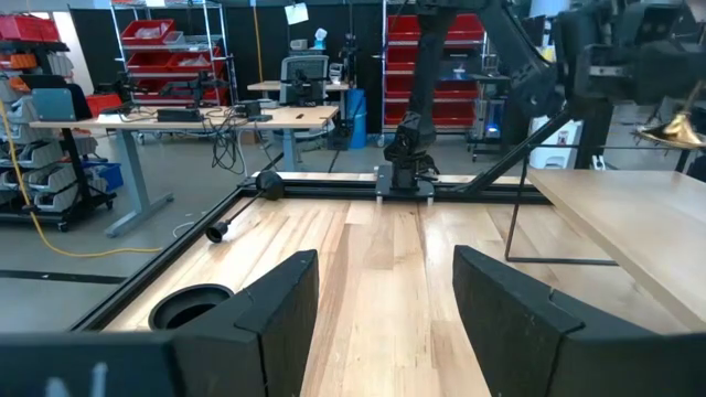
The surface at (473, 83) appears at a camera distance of 14.3 ft.
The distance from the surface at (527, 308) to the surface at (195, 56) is 17.9 ft.
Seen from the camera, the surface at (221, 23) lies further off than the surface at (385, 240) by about 12.8 ft.
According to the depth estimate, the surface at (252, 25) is 14.7 ft from the camera.
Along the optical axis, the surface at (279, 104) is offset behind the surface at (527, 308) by 8.9 ft.
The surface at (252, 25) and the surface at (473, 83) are 9.4 ft apart.
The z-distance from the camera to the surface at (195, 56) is 15.4 ft.
